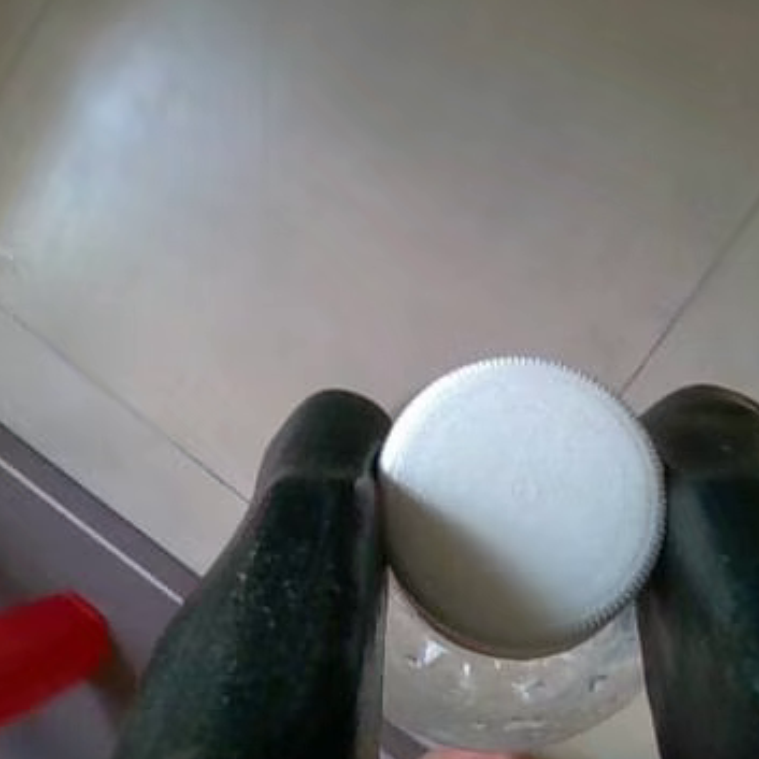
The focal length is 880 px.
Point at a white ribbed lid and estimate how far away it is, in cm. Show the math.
Position in the image: (521, 476)
Opposite edges: (508, 360), (539, 655)
Apparent size = √((539 - 508)² + (655 - 360)²) = 297 px
True size ≈ 2.8 cm
Depth = focal length × true size / apparent size = 880 × 2.8 / 297 = 8.3 cm
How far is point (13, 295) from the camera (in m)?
0.771
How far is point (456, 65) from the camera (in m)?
0.642
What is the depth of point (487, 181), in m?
0.642
